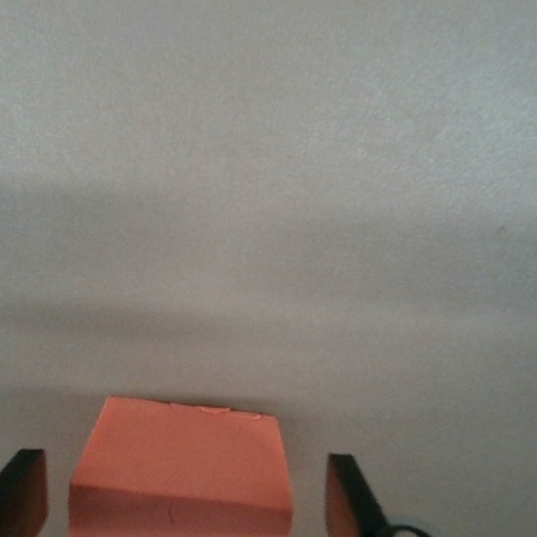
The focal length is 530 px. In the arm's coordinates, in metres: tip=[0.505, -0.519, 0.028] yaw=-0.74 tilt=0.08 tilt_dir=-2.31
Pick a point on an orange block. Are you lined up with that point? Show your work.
Orange block: at (181, 496)
Going straight down, the gripper lands at: (186, 488)
Gap right in the image: about 0.000 m
Gap up in the image: about 0.011 m
Image right, in the arm's axes = (cos(yaw), sin(yaw)) = (cos(-0.74), sin(-0.74)) = (0.738, -0.674)
Image up, in the arm's axes = (-sin(yaw), cos(yaw)) = (0.674, 0.738)
Move = gap right * image right + gap up * image up = 0.000 * (0.738, -0.674) + 0.011 * (0.674, 0.738) = (0.007, 0.008) m
Goal = tip + move = (0.505, -0.519) + (0.007, 0.008) = (0.512, -0.511) m
Distance to move = sqrt(0.007^2 + 0.008^2) = 0.011 m
Lined up (within 0.02 m)? 0.011 < 0.02, so yes
